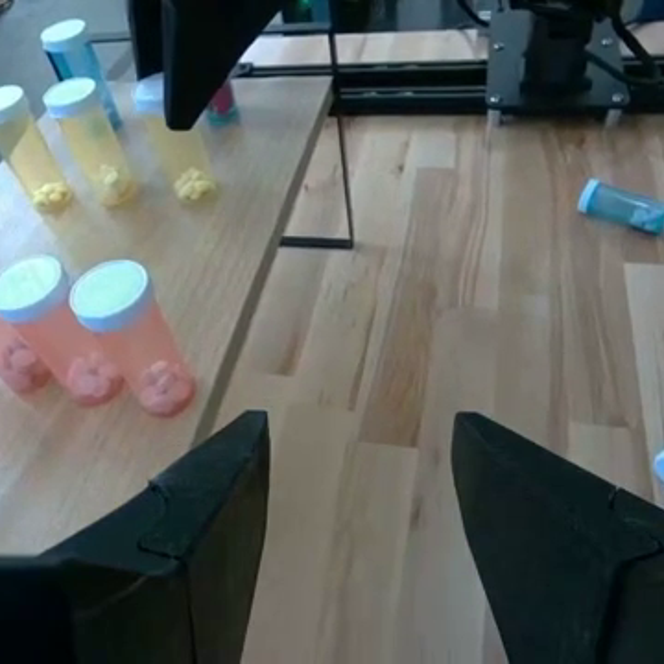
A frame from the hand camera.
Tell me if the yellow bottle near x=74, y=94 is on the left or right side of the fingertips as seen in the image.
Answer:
left
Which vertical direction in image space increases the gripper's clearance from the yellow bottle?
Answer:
down
